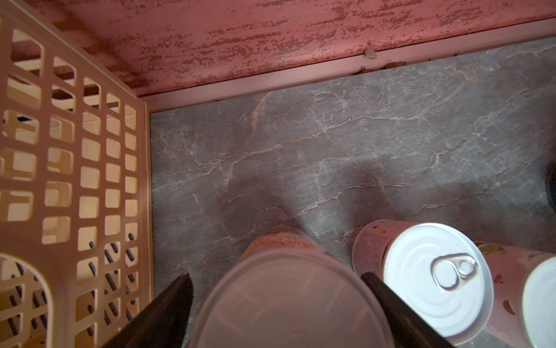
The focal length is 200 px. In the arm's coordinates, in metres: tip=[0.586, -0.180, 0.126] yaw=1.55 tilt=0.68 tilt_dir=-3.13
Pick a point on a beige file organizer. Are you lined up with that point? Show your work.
Beige file organizer: pixel (76, 231)
Where the gripper would land if lowered straight down: (278, 249)
Offset right in the picture ≈ -0.136 m
Offset up in the picture ≈ 0.021 m
Picture right, in the arm's axes = (cos(yaw), sin(yaw)) = (cos(1.55), sin(1.55)) = (0.021, 1.000)
Picture up, in the arm's axes = (-sin(yaw), cos(yaw)) = (-1.000, 0.021)
Move = offset right × picture right + offset up × picture up = -0.136 × (0.021, 1.000) + 0.021 × (-1.000, 0.021) = (-0.024, -0.136) m
Target = tip + move = (0.586, -0.180) + (-0.024, -0.136) = (0.562, -0.316) m
Length of the move = √((-0.024)² + (-0.136)²) = 0.138 m
Lined up (within 0.02 m)? 0.138 ≥ 0.02, so no
